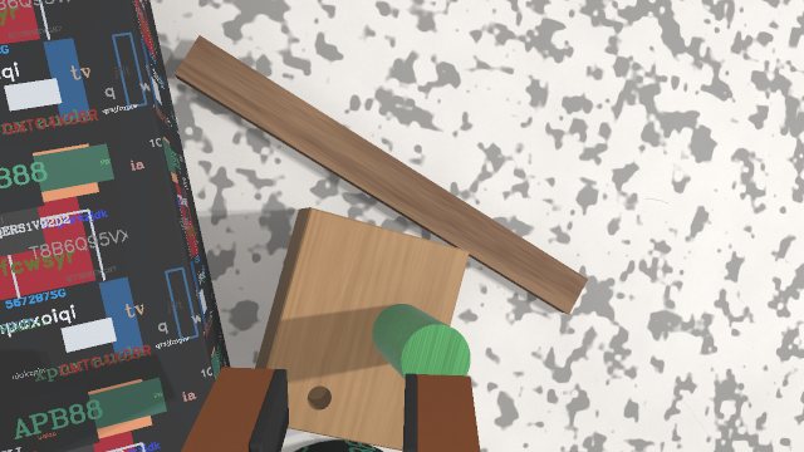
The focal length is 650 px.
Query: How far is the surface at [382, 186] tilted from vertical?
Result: About 90 deg.
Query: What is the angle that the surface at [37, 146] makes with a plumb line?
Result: About 90 deg.
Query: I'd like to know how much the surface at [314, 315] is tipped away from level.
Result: About 0 deg.
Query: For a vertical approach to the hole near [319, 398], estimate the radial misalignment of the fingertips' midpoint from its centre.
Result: About 2.0 centimeters.
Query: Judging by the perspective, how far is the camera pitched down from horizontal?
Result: About 77 deg.
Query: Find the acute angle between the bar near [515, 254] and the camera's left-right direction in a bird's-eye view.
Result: About 31 deg.
